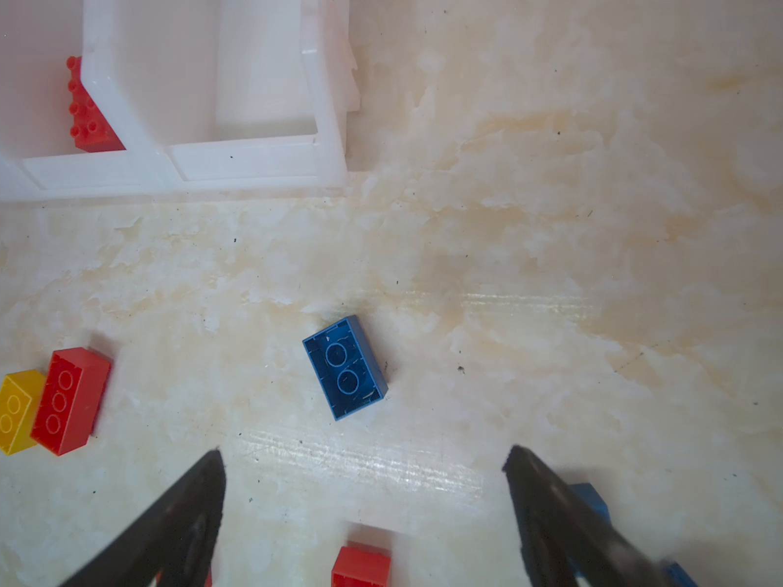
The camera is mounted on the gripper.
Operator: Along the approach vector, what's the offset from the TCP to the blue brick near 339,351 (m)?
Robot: Looks like 0.099 metres.
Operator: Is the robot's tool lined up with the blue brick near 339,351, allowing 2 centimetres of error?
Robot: no
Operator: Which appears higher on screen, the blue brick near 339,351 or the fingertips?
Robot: In the image, the blue brick near 339,351 appears higher than the fingertips.
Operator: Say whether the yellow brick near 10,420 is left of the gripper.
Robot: yes
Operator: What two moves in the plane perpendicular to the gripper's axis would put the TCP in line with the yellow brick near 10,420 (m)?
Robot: Move the gripper 0.268 metres to the left and 0.115 metres down.
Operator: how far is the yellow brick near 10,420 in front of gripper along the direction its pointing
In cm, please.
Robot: Looks like 12.1 centimetres.
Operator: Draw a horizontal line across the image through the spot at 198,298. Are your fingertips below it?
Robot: Yes.
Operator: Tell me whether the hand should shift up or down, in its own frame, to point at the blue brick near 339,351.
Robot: For pointing at the blue brick near 339,351, the required vertical shift in the end effector's frame is down.
